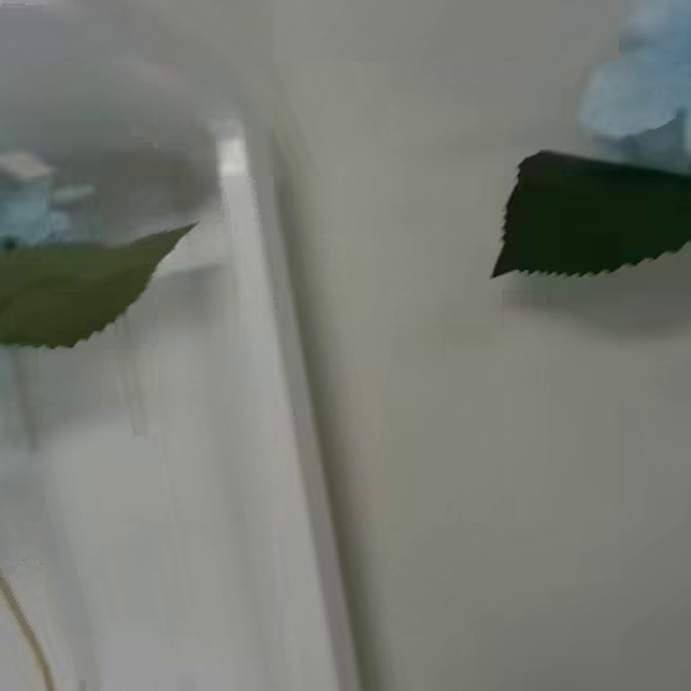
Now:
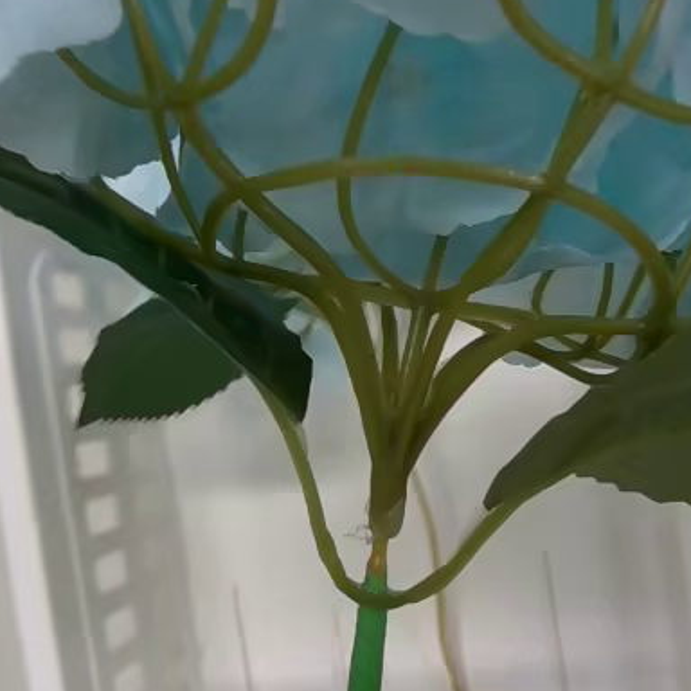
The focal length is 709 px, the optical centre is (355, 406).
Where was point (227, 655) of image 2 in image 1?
out of view
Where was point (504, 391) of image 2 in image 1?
[142, 489]
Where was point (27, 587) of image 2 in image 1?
out of view
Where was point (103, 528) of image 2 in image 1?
out of view
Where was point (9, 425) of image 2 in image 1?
out of view
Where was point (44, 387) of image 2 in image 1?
out of view
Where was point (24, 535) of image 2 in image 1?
out of view
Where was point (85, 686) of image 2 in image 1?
out of view
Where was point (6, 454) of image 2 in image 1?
out of view
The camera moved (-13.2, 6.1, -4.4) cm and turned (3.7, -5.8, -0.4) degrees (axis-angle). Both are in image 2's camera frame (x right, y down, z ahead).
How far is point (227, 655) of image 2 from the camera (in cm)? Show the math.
In image 1: out of view, so can't triangulate
Estimated depth: about 37.3 cm
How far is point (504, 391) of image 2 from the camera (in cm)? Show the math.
In image 1: (142, 489)
Lens distortion: small
Corrected for the turn = (142, 489) rotated by (-3.7, 5.8, 0.4) degrees = (216, 532)
Shift in x = 216 - 504 = -288 px
Pixels from centre = 216 - 355 = -139 px
Depth = (focal length * move right - pixels from centre * move ahead) / shift = (709 * (-13.2) - (-139) * (-4.4)) / (-288) = (-9358.8 - 611.6) / (-288) = -9970.4 / (-288) = 34.6 cm
